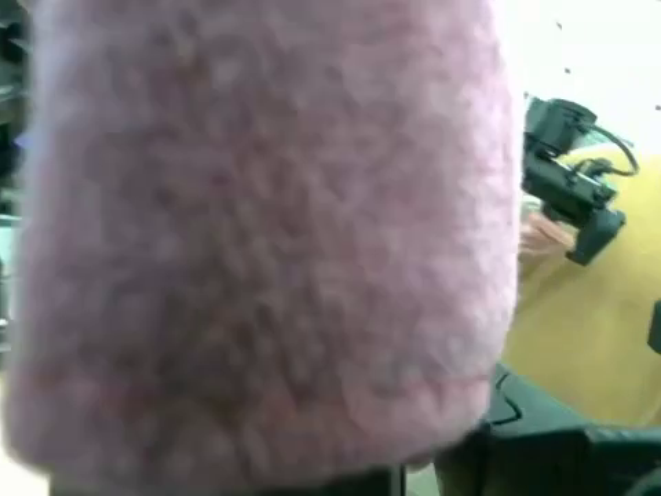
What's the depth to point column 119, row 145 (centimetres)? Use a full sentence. The depth of point column 119, row 145 is 6.7 centimetres.
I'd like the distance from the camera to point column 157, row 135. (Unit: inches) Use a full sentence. Looking through the camera, point column 157, row 135 is about 2.6 inches away.
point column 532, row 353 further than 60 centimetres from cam yep
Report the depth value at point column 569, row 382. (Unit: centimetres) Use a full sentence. The depth of point column 569, row 382 is 70.9 centimetres.
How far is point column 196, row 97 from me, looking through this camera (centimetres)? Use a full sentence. The z-distance from the camera to point column 196, row 97 is 6.8 centimetres.
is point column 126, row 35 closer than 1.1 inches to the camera nope
